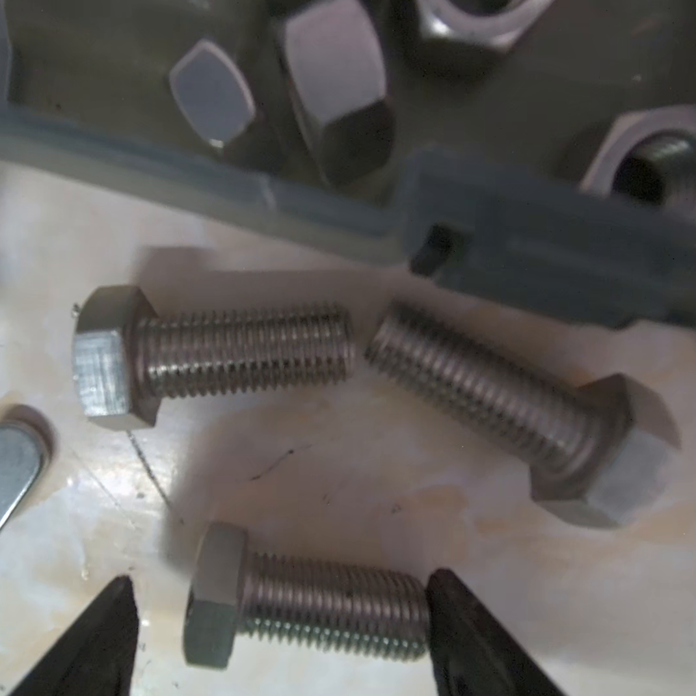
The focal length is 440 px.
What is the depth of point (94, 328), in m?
0.076
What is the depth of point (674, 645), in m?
0.099
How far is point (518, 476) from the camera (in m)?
0.096
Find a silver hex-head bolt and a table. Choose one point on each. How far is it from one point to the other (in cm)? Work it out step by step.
Silver hex-head bolt: at (302, 609), depth ~ 9.0 cm
Table: at (688, 618), depth ~ 9.7 cm
Offset in the image plane ~ 8.7 cm
Depth offset = 9.7 - 9.0 = 0.7 cm
Straight-line distance = sqrt(offset in the image plane**2 + depth offset**2) = sqrt(8.7**2 + 0.7**2) = 8.7 cm
